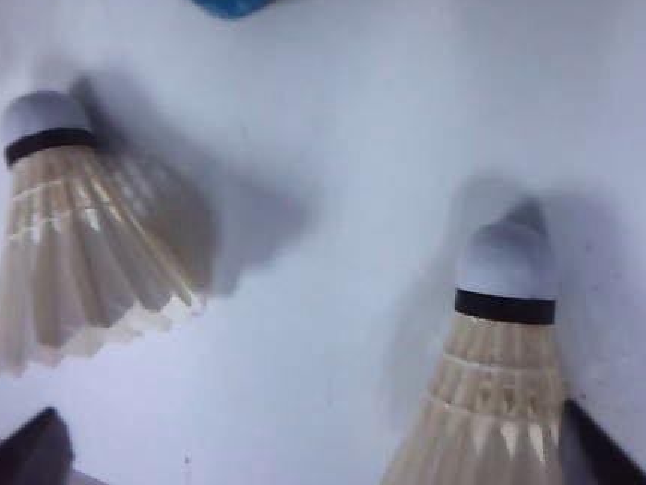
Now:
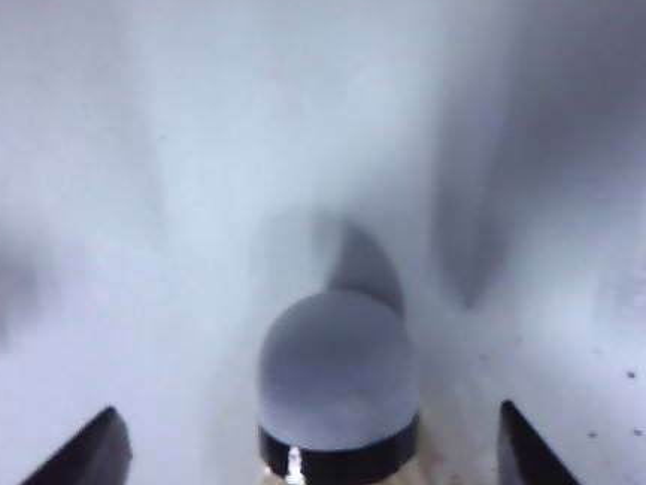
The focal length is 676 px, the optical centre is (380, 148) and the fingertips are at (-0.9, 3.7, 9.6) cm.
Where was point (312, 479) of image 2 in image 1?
[491, 316]
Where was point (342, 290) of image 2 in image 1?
[512, 221]
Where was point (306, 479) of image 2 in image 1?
[487, 317]
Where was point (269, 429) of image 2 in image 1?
[464, 287]
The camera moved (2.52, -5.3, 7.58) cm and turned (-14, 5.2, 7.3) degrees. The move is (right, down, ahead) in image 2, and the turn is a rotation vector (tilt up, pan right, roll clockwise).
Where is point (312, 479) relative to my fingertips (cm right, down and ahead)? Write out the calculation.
In image 1: (491, 316)
Lens distortion: small
Without the rotation = (491, 316) rotated by (14, -5.2, -7.3) degrees = (436, 136)
Disparity in y = 136 - 479 = -343 px
Pixels from centre = 136 - 148 = -12 px
Depth = (focal length * move down - pixels from centre * move ahead) / disparity = (676 * (-5.3) - (-12) * 7.58) / (-343) = (-3582.8 - (-90.96)) / (-343) = -3491.84 / (-343) = 10.2 cm
Right of the camera = (x - centre x) * depth / focal length = (312 - 380) * 10.2 / 676 = -1.0 cm
Down from the camera = (y - centre y) * depth / focal length = (479 - 148) * 10.2 / 676 = 5.0 cm
From the fingertips = (right, down, depth) - fingertips = (-1.0, 5.0, 10.2) - (-0.9, 3.7, 9.6) = (-0.1, 1.3, 0.6) cm
Is that point where the fingertips would close? maybe
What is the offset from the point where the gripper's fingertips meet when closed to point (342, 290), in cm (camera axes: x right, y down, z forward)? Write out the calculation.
In image 1: (512, 221)
Lens distortion: small
Without the rotation = (512, 221) rotated by (14, -5.2, -7.3) degrees = (447, 42)
Disparity in y = 42 - 290 = -248 px
Pixels from centre = 42 - 148 = -106 px
Depth = (focal length * move down - pixels from centre * move ahead) / disparity = (676 * (-5.3) - (-106) * 7.58) / (-248) = (-3582.8 - (-803.48)) / (-248) = -2779.32 / (-248) = 11.2 cm
Right of the camera = (x - centre x) * depth / focal length = (342 - 380) * 11.2 / 676 = -0.6 cm
Down from the camera = (y - centre y) * depth / focal length = (290 - 148) * 11.2 / 676 = 2.4 cm
From the fingertips = (right, down, depth) - fingertips = (-0.6, 2.4, 11.2) - (-0.9, 3.7, 9.6) = (0.3, -1.3, 1.6) cm
Is that point where the fingertips would close? no
